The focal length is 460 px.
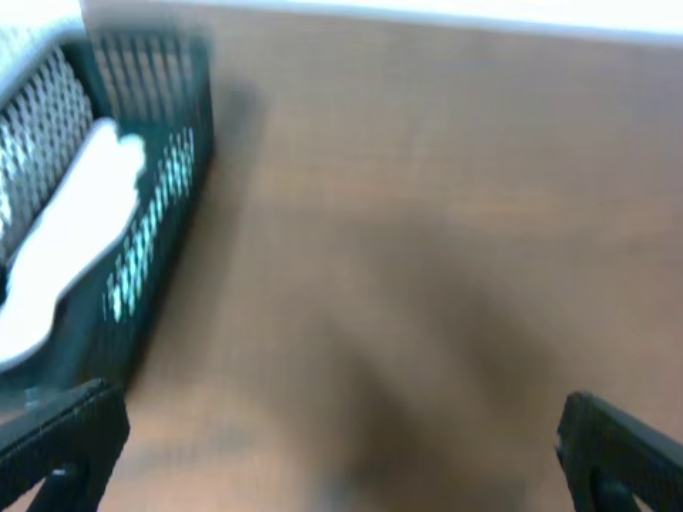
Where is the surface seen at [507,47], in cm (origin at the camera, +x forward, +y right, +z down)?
(51.5, 18.6, -23.4)

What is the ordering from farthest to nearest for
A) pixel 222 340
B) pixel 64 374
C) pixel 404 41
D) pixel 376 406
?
pixel 404 41 → pixel 222 340 → pixel 376 406 → pixel 64 374

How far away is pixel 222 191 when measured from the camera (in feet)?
1.22

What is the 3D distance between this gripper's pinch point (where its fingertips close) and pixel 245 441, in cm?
18.4

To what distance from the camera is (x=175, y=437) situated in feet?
0.84

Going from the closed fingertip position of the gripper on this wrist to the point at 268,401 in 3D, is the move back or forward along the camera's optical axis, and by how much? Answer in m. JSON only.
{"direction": "forward", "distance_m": 0.176}

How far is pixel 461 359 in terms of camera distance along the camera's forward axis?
29.0cm

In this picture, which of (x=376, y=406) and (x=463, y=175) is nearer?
(x=376, y=406)

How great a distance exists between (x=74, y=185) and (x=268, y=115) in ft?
0.58

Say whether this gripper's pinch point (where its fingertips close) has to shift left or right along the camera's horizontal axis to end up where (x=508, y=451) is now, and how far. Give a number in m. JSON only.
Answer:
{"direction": "right", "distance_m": 0.094}

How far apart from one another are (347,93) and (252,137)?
11.1 cm

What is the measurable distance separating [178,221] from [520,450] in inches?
10.36

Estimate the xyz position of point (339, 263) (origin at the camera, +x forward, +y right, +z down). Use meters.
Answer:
(0.332, -0.002, 0.006)

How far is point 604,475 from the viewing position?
0.08 m

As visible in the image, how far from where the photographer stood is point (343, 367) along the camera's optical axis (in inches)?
11.20

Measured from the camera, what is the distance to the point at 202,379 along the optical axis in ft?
0.91

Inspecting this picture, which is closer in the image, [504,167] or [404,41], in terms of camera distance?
[504,167]

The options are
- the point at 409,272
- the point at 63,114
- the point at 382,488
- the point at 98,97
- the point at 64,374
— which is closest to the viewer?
the point at 64,374

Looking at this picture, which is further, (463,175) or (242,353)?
(463,175)

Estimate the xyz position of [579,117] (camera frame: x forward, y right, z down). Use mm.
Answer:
(444, 230, -134)

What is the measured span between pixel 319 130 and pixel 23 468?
0.38 m

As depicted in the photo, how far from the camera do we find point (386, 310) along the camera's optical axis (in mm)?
309

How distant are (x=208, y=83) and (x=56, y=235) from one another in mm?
162

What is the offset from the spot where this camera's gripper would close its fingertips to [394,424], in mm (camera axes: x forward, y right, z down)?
(170, 31, 62)

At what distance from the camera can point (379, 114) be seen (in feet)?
1.43

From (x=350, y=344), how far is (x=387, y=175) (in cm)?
15.8

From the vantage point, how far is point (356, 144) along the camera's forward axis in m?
0.41
